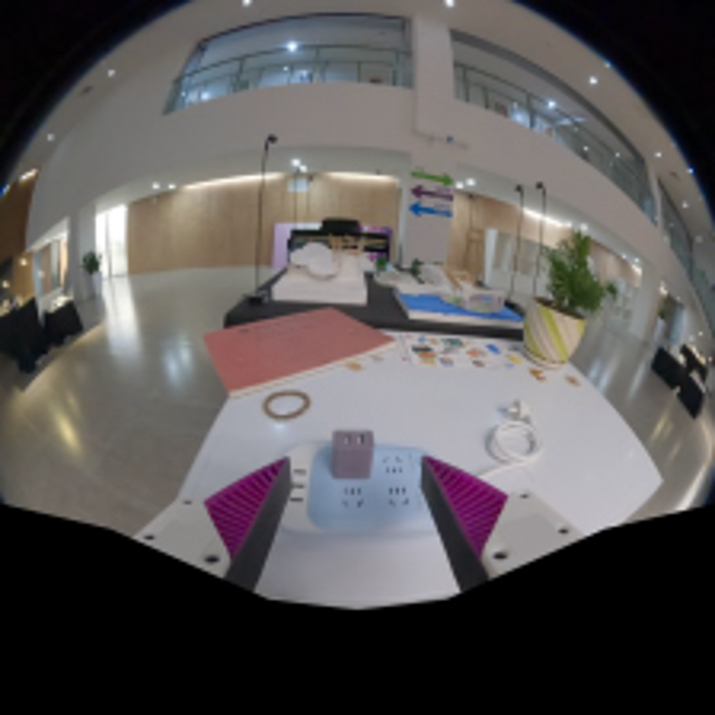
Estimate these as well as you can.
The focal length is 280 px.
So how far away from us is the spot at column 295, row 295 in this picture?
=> 97.0 cm
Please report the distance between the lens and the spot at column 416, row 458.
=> 29.6 cm
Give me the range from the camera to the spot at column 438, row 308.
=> 91.4 cm
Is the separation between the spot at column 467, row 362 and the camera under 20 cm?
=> Nope
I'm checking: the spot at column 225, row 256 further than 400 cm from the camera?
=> Yep
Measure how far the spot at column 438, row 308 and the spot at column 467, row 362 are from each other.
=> 37.2 cm
